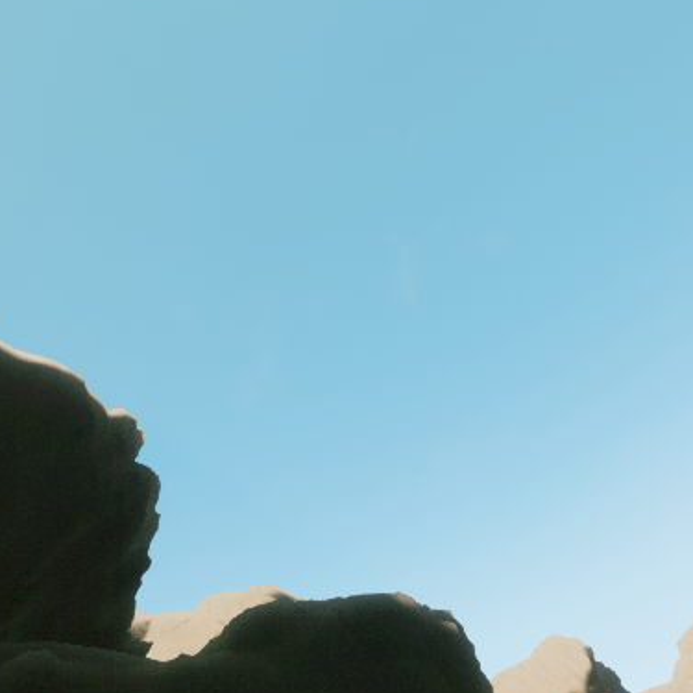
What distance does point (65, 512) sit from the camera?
1230 inches

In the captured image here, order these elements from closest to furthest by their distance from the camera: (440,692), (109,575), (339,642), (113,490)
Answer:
(440,692)
(339,642)
(109,575)
(113,490)

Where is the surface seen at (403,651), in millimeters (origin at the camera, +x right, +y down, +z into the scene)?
(2093, 10830, 21137)

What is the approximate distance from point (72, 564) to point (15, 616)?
10.4 feet

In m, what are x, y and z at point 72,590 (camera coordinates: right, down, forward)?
(-13.29, 11.94, 29.72)

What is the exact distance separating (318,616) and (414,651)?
14.8 feet

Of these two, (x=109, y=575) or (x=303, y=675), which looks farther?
(x=109, y=575)

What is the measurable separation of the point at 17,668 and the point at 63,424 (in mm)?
15855

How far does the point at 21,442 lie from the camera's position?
103 ft

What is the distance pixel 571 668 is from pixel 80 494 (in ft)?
239

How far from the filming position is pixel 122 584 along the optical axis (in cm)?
3160

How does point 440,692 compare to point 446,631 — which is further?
point 446,631

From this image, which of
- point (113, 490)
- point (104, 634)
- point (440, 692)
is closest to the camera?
point (440, 692)

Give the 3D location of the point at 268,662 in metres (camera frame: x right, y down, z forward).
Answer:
(-2.75, 11.46, 21.77)

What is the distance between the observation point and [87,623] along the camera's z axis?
98.5 feet

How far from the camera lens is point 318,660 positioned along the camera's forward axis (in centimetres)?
2147

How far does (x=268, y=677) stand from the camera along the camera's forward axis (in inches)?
795

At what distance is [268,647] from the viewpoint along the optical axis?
23876mm

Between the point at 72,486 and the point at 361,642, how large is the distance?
1897 centimetres

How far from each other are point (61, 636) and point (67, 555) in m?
3.67

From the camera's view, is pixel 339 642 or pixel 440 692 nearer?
pixel 440 692

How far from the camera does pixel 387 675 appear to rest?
19.3 metres

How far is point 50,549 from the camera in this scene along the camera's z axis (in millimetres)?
30103
